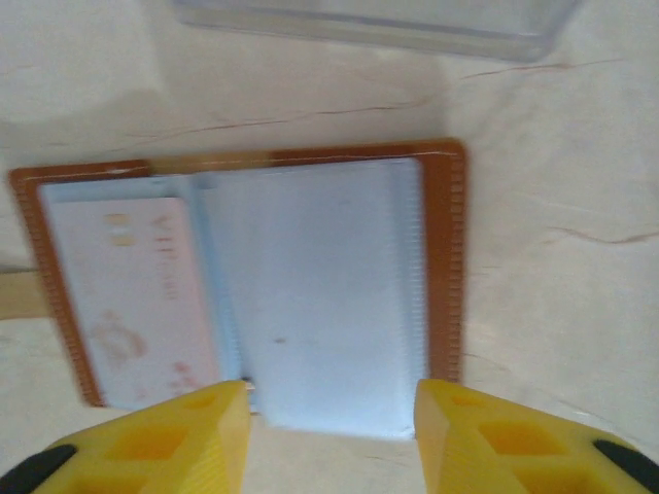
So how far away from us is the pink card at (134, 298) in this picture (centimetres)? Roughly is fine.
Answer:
The depth is 15 centimetres.
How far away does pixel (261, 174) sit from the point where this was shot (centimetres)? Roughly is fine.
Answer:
Estimated at 12 centimetres.
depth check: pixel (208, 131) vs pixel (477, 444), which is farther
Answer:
It's pixel (208, 131).
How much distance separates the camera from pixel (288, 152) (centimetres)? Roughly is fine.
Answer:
It's 13 centimetres away.
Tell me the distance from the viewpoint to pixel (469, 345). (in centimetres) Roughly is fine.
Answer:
Looks like 14 centimetres.
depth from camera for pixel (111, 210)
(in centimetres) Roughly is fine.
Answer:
Somewhere near 14 centimetres.
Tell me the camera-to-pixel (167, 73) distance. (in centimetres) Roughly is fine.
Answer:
Depth: 13 centimetres.
